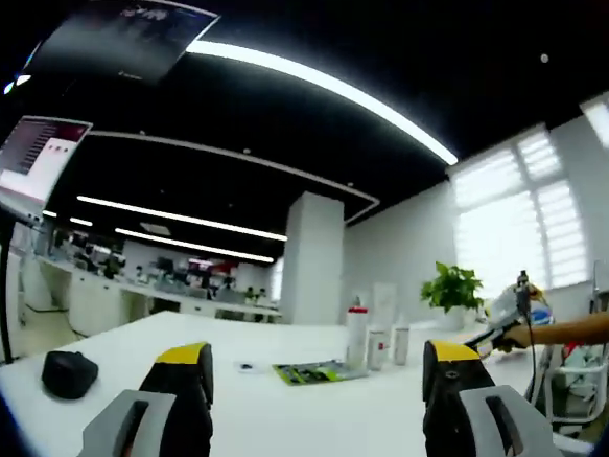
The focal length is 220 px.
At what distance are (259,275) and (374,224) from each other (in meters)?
3.30

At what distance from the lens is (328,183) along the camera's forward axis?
318.0cm

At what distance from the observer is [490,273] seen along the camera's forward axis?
1.76 metres

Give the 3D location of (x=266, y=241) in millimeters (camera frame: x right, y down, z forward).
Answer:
(-966, 317, 5646)

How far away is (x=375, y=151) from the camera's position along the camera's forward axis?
270.5 centimetres

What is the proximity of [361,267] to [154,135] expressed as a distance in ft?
13.09

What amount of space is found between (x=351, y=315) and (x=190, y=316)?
2.716ft

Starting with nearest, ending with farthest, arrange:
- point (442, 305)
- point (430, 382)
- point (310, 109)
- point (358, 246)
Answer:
1. point (430, 382)
2. point (442, 305)
3. point (310, 109)
4. point (358, 246)

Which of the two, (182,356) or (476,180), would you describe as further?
(476,180)

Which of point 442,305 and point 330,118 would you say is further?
point 330,118

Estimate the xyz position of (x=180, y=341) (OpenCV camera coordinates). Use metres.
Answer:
(-0.305, 0.265, 0.424)

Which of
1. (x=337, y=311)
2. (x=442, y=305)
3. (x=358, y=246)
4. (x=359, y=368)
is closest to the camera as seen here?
(x=359, y=368)

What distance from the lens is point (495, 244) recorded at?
1.78 m

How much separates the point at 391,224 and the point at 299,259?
1.66 m

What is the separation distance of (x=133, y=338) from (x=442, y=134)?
3106mm

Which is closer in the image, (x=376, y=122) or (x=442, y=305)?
(x=442, y=305)

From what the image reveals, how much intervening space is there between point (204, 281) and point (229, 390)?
5.03m

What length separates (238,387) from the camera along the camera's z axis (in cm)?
24.3

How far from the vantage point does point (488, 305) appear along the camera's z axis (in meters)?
0.32

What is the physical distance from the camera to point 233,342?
0.54 meters

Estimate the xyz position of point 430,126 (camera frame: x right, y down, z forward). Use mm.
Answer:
(1470, -1244, 2116)

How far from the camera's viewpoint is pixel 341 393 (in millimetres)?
250

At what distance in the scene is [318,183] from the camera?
11.051ft
